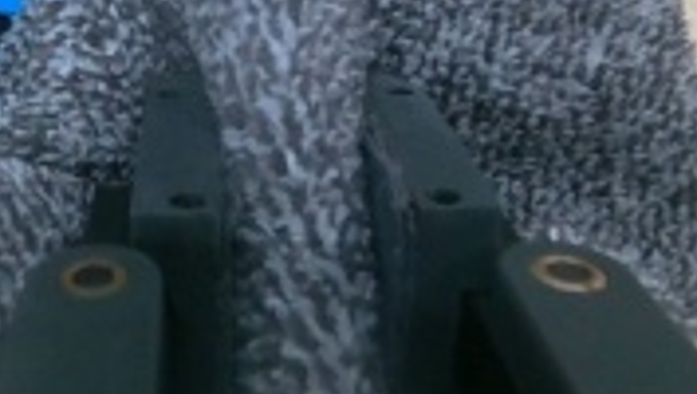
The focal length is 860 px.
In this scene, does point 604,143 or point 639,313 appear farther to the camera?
point 604,143

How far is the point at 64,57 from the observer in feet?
0.28

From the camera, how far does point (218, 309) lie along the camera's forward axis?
7.2 centimetres

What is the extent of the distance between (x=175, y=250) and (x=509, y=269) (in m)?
0.03

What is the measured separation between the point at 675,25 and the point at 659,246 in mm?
27

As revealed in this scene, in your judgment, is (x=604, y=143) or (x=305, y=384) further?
(x=604, y=143)

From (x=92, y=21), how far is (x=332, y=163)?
3.0 centimetres

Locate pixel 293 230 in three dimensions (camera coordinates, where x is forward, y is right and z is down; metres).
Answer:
(0.080, -0.005, 0.003)

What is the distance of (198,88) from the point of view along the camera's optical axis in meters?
0.09

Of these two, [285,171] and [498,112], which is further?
[498,112]

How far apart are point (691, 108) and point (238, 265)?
0.187ft

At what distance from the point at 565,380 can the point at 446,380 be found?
1.9cm

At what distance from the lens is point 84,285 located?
2.60 inches

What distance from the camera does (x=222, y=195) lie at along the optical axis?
2.93 inches

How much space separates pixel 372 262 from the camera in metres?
0.08

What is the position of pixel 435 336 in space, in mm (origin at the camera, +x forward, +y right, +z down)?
(77, 7, 12)

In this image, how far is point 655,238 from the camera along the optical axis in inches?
3.97

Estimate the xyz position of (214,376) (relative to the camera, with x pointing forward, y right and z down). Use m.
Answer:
(0.073, -0.011, 0.015)

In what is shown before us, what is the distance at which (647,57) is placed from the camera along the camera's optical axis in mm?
105

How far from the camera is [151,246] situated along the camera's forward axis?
0.229ft

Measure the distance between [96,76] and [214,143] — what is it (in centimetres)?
1.7
